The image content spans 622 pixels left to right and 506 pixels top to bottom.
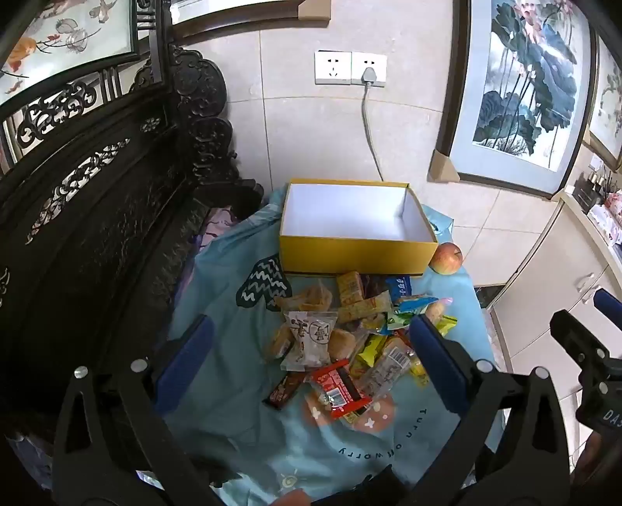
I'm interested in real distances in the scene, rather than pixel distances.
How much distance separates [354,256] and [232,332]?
28.1 centimetres

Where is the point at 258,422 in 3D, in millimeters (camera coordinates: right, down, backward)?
(-84, 283, -305)

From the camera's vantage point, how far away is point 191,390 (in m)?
0.33

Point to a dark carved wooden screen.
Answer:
(97,214)

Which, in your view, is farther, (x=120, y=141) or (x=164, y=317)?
(x=164, y=317)

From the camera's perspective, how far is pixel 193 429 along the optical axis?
0.895ft

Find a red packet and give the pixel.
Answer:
(338,387)

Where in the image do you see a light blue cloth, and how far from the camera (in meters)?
(233, 389), 0.345 meters

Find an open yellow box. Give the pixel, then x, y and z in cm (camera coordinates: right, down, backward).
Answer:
[353,253], at (8.4, 1.1, -46.4)

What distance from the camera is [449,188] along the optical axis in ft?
2.15

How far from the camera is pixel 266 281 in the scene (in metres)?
0.49

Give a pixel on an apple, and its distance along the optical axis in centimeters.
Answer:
(447, 259), 47.7 centimeters

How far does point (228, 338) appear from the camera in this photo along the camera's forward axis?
0.41 meters

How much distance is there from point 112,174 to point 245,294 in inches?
13.90

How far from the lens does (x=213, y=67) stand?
1.212 ft

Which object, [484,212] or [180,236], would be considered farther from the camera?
[484,212]

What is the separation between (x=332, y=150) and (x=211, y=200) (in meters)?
0.36

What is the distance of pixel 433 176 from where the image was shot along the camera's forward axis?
0.60m

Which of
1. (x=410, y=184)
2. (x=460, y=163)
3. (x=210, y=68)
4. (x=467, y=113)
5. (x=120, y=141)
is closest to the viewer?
(x=120, y=141)

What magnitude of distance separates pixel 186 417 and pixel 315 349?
0.26 metres

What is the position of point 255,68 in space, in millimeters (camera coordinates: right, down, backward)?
(-131, -428, -443)

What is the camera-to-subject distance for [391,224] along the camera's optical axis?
644mm
